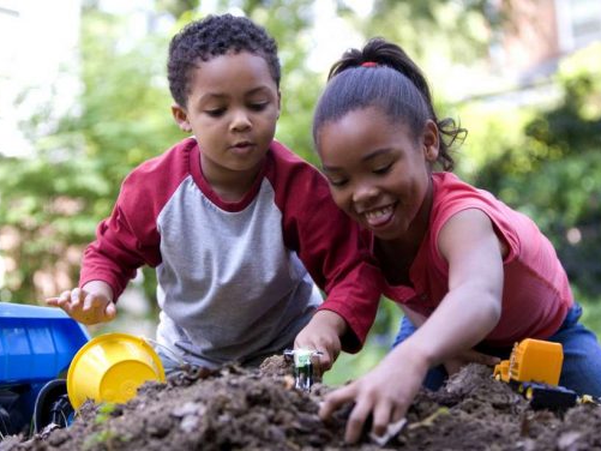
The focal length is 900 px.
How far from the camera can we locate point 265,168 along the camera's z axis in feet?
10.2

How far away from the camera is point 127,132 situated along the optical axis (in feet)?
24.6

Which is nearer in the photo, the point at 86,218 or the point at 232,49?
the point at 232,49

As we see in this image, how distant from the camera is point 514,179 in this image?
31.8ft

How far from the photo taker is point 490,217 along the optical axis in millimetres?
2415

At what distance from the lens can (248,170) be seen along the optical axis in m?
3.10

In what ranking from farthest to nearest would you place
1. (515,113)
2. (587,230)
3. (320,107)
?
(515,113) > (587,230) > (320,107)

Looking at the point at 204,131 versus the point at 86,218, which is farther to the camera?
the point at 86,218

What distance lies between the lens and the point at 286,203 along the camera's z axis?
3052mm

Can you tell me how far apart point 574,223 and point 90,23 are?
573 cm

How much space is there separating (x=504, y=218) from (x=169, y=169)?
126 centimetres

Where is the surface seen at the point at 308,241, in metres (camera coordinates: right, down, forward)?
(0.03, 0.05, 2.96)

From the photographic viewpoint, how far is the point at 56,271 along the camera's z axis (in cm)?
799

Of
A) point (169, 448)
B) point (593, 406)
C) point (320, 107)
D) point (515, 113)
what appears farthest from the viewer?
point (515, 113)

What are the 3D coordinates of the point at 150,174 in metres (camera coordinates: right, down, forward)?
(-0.53, -0.18, 3.20)

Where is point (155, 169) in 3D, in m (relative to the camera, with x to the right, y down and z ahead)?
(-0.51, -0.20, 3.21)

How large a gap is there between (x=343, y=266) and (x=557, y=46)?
19081mm

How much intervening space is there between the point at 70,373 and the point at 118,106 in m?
5.83

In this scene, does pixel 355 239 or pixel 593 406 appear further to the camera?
pixel 355 239

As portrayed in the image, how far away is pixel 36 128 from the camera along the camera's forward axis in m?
8.05

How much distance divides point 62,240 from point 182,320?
4.73 metres

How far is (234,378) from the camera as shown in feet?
6.52

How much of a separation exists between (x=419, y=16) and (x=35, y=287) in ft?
17.5
